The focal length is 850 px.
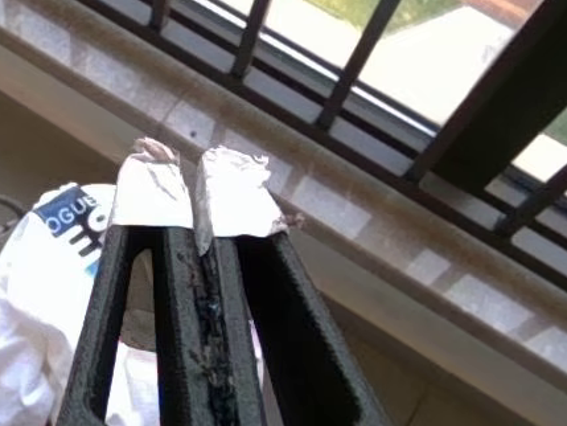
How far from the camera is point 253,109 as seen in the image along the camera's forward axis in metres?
1.154

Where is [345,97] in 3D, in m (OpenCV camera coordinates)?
(0.069, -0.139, 1.055)

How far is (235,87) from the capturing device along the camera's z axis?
110.9cm

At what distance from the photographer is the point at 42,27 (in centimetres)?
116.5

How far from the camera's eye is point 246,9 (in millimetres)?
1081

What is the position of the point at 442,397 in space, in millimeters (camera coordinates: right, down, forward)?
(225, 271, 1327)

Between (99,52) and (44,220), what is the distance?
0.345 metres

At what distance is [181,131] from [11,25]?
292 millimetres

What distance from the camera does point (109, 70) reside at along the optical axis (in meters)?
1.157

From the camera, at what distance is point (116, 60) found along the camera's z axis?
116.9cm

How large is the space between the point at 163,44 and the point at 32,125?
0.333 metres

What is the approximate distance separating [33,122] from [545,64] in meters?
0.783

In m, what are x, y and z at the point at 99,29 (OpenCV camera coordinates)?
(-0.258, -0.257, 1.174)

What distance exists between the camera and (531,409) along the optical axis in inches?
48.74

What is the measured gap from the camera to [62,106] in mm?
1288

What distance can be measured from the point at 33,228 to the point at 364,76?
0.440 metres

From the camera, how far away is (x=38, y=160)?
4.307 feet

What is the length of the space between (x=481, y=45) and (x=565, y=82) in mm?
103
